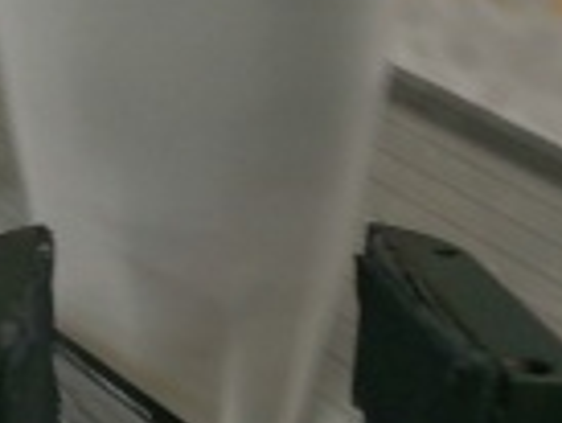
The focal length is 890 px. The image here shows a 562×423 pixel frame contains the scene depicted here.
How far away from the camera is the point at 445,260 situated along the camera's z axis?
9.7cm

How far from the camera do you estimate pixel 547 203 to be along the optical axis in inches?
9.81

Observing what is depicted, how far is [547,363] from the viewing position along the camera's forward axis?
0.255 ft

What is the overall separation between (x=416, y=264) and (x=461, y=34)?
170mm

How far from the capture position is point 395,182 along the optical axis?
0.820 feet

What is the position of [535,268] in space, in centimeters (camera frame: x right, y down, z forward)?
(6.3, 1.5, 23.8)

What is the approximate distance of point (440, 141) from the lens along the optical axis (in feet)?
0.849

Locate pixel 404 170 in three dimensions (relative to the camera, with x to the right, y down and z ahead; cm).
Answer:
(3.2, -1.1, 25.2)

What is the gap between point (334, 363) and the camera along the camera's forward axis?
0.718ft

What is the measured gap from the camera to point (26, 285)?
3.38 inches

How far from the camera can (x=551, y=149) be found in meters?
0.259

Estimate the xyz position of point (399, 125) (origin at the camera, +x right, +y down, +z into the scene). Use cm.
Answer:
(3.2, -2.4, 26.1)

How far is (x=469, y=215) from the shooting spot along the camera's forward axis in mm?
246
